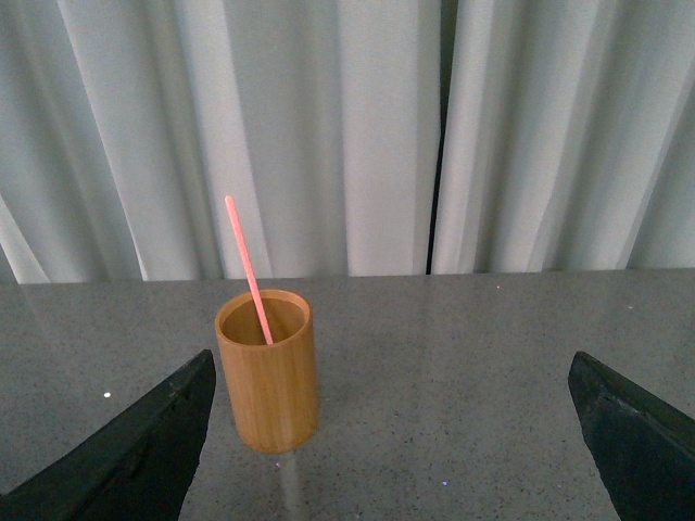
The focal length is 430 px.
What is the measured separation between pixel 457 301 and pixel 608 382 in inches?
20.89

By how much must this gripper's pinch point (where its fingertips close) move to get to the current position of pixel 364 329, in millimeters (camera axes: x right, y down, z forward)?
(13, 59, 456)

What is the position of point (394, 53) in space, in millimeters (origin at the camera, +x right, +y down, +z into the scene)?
(54, -247, 501)

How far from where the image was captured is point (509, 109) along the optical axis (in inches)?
23.05

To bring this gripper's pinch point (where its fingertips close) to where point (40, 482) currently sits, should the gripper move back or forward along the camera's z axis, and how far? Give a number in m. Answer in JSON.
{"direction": "back", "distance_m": 0.039}

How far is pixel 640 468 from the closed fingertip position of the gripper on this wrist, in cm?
5.3

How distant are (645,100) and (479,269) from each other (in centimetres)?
32.1

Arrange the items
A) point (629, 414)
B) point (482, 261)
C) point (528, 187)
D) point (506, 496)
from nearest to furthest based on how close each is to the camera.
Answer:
point (629, 414) < point (506, 496) < point (528, 187) < point (482, 261)

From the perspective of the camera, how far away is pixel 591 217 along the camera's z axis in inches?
26.48

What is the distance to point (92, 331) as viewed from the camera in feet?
1.823

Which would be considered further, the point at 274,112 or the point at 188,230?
the point at 188,230

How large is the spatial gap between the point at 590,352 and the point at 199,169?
566mm

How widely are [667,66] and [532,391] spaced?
0.433m

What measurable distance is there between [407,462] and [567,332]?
0.291m

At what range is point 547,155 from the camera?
576 millimetres

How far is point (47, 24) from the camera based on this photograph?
0.520m

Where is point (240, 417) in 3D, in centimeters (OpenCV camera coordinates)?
(-9.6, 13.5, 38.5)

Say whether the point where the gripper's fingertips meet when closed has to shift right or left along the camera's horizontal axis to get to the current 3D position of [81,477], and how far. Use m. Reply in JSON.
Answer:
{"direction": "left", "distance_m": 0.047}

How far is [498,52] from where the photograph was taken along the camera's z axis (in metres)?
0.513

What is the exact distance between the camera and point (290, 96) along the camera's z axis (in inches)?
21.19

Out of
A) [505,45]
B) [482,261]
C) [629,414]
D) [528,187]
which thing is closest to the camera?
[629,414]

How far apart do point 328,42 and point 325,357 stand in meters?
0.383

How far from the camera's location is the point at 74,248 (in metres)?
0.649

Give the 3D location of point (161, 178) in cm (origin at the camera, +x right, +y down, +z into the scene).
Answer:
(-25.3, -11.8, 58.1)

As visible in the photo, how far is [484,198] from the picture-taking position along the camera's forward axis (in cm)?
63.9

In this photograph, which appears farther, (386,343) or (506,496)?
(386,343)

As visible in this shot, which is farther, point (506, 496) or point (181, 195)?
point (181, 195)
